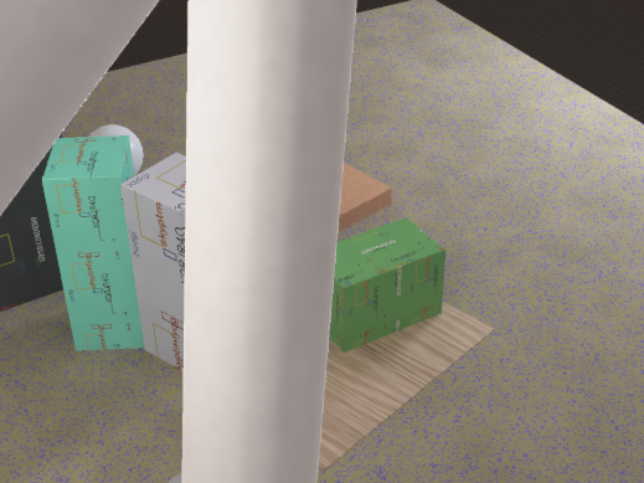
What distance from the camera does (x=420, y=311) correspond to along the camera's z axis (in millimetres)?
1002

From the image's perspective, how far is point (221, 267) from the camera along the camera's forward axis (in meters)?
0.489

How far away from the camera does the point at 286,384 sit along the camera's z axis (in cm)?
51.6

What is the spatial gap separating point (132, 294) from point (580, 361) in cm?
41.8

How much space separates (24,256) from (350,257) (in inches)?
12.81

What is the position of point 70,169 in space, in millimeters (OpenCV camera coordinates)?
(-217, -62, 885)

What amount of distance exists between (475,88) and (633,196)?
312 millimetres

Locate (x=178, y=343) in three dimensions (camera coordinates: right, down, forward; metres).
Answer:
(-0.131, 0.093, 0.937)

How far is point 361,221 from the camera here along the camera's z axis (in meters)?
1.158

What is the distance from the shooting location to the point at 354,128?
1.333 metres

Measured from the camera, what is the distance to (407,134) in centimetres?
131.7

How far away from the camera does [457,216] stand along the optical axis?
1.164m

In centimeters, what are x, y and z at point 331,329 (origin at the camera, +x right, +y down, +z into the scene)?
(0.9, 8.4, 98.2)

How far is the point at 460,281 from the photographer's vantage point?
106.6 cm

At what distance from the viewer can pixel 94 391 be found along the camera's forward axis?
3.077 ft
